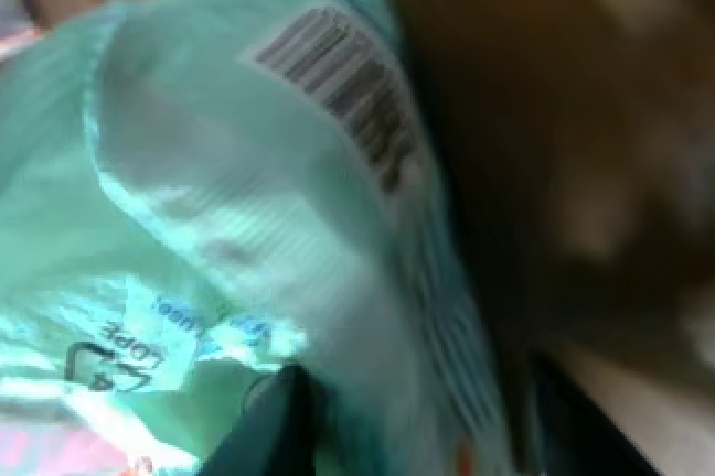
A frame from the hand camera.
<question>quick one: wrist camera frame, up or down for the fingers to point at the mint-green pack
(1) up (2) down</question>
<answer>1</answer>
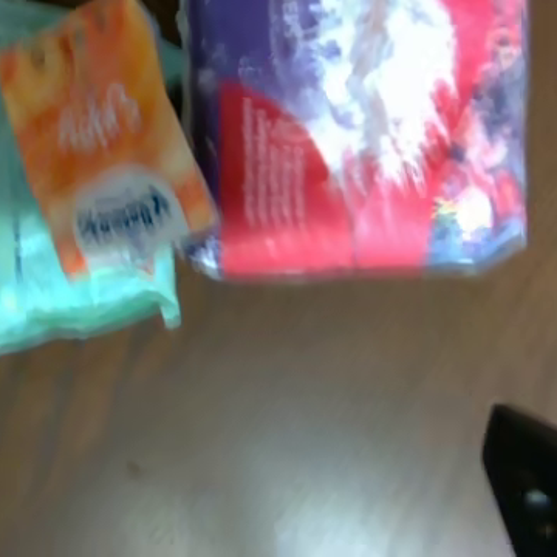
<question>quick one: wrist camera frame, up or down for the fingers to point at the orange-red pack at pixel (119, 187)
(1) up (2) down</question>
<answer>1</answer>
